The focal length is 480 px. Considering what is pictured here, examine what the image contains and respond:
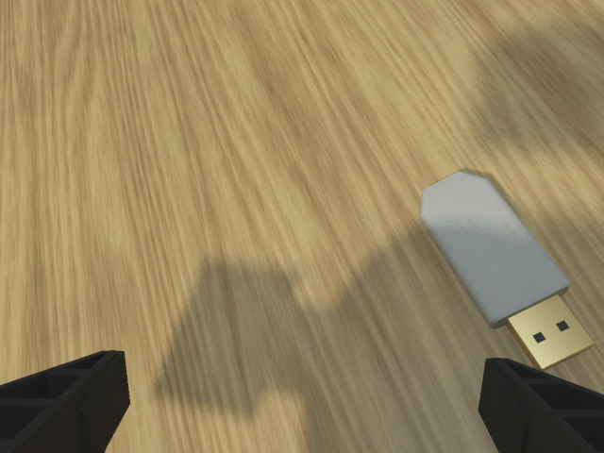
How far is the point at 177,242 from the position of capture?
142 millimetres

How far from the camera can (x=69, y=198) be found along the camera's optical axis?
163mm

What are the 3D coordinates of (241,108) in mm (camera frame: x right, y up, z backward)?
(-20, 40, -159)

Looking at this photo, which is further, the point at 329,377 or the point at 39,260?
the point at 39,260

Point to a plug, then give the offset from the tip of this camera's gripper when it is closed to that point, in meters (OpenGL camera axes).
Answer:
(503, 268), offset (0.044, 0.022, -0.007)

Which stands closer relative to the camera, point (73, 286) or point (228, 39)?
point (73, 286)

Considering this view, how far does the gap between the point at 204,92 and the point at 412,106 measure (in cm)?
7.3

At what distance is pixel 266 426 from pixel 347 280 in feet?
0.131

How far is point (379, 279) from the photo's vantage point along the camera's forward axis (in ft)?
0.393

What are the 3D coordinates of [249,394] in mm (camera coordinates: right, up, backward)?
(-13, -41, -116)

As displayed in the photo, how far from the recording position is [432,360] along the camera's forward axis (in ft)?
0.355

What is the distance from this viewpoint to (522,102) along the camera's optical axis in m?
0.131

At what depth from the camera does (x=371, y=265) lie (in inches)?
4.81

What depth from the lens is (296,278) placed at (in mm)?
126

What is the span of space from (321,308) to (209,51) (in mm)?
109

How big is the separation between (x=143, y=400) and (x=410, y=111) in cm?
10.8

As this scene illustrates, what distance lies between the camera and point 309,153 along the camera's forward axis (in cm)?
14.3
